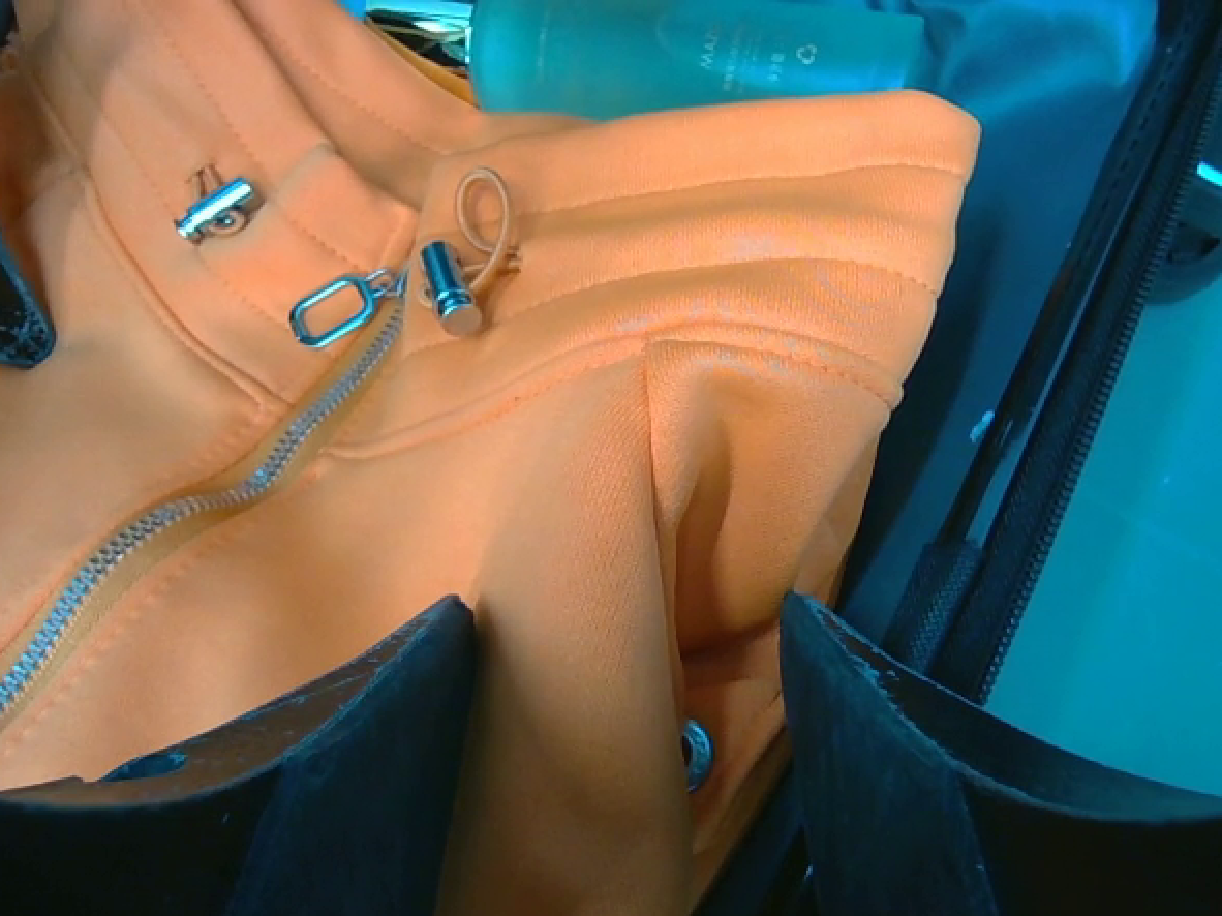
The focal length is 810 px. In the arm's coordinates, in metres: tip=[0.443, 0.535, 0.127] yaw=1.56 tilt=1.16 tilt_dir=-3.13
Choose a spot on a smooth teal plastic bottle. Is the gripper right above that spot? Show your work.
Smooth teal plastic bottle: pixel (689, 52)
Spot straight below the gripper: (626, 613)
Error right in the picture ≈ 0.013 m
Error up in the picture ≈ 0.154 m
Picture right, in the arm's axes = (cos(yaw), sin(yaw)) = (cos(1.56), sin(1.56)) = (0.011, 1.000)
Picture up, in the arm's axes = (-sin(yaw), cos(yaw)) = (-1.000, 0.011)
Move = error right × picture right + error up × picture up = 0.013 × (0.011, 1.000) + 0.154 × (-1.000, 0.011) = (-0.154, 0.015) m
New position = tip + move = (0.443, 0.535) + (-0.154, 0.015) = (0.289, 0.550) m
Length of the move = √((-0.154)² + 0.015²) = 0.155 m
Lined up (within 0.02 m)? 0.155 ≥ 0.02, so no
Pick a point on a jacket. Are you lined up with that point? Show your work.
Jacket: pixel (668, 269)
Spot straight below the gripper: (626, 613)
Error right in the picture ≈ 0.008 m
Error up in the picture ≈ 0.062 m
Picture right, in the arm's axes = (cos(yaw), sin(yaw)) = (cos(1.56), sin(1.56)) = (0.011, 1.000)
Picture up, in the arm's axes = (-sin(yaw), cos(yaw)) = (-1.000, 0.011)
Move = error right × picture right + error up × picture up = 0.008 × (0.011, 1.000) + 0.062 × (-1.000, 0.011) = (-0.062, 0.009) m
New position = tip + move = (0.443, 0.535) + (-0.062, 0.009) = (0.381, 0.544) m
Length of the move = √((-0.062)² + 0.009²) = 0.063 m
Lined up (within 0.02 m)? 0.063 ≥ 0.02, so no
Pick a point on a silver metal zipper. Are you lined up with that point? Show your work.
Silver metal zipper: pixel (131, 538)
Spot straight below the gripper: (626, 613)
Error right in the picture ≈ -0.110 m
Error up in the picture ≈ 0.019 m
Picture right, in the arm's axes = (cos(yaw), sin(yaw)) = (cos(1.56), sin(1.56)) = (0.011, 1.000)
Picture up, in the arm's axes = (-sin(yaw), cos(yaw)) = (-1.000, 0.011)
Move = error right × picture right + error up × picture up = -0.110 × (0.011, 1.000) + 0.019 × (-1.000, 0.011) = (-0.020, -0.110) m
New position = tip + move = (0.443, 0.535) + (-0.020, -0.110) = (0.423, 0.425) m
Length of the move = √((-0.020)² + (-0.110)²) = 0.112 m
Lined up (within 0.02 m)? 0.112 ≥ 0.02, so no
